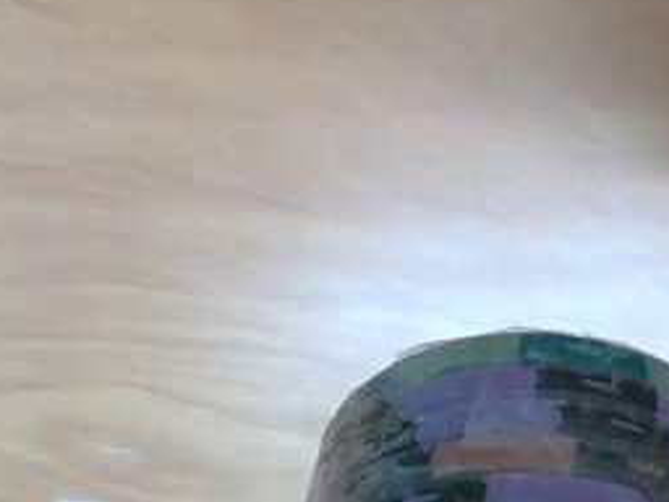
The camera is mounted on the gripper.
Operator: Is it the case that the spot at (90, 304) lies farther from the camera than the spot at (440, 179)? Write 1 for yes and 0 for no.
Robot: 1
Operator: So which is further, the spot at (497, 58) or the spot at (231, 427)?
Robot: The spot at (231, 427)
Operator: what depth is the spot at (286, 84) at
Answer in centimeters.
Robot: 15.4 centimetres
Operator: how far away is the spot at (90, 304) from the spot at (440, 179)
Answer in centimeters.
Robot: 7.4 centimetres
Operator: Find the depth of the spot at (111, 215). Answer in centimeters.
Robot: 18.0 centimetres
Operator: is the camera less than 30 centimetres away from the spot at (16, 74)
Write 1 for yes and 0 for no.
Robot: 1
